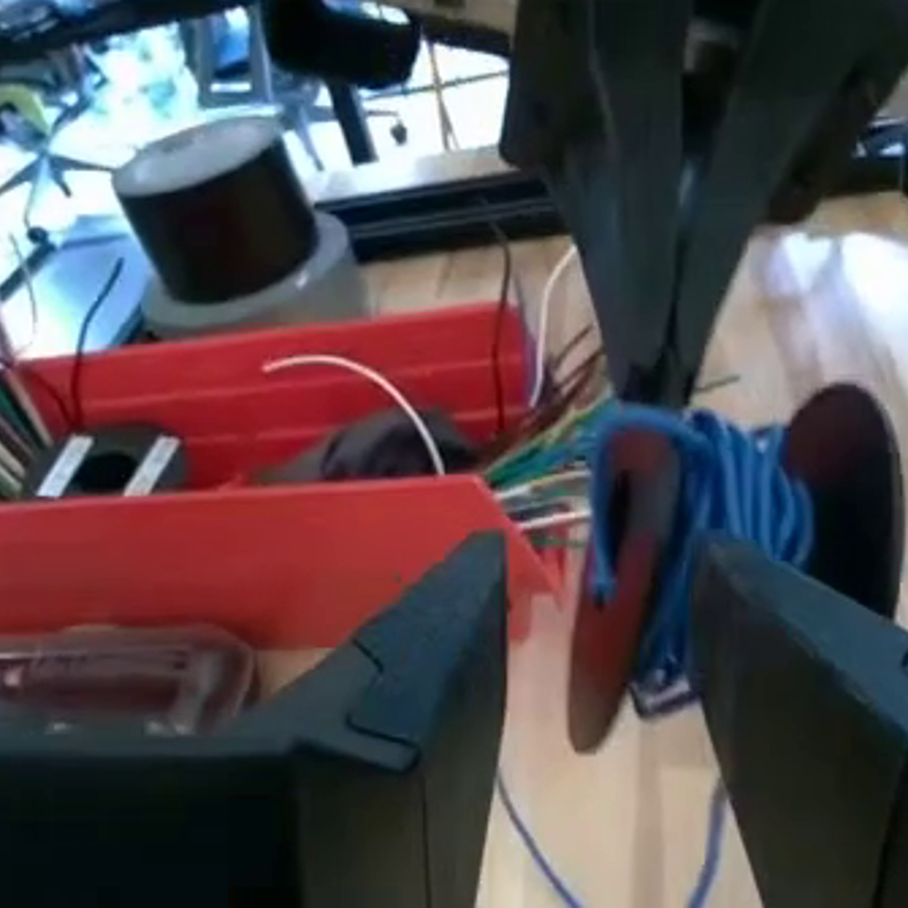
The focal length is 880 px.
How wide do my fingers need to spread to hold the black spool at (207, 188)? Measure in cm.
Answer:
About 9.5 cm.
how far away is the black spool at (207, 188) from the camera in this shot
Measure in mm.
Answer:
It's about 484 mm away.
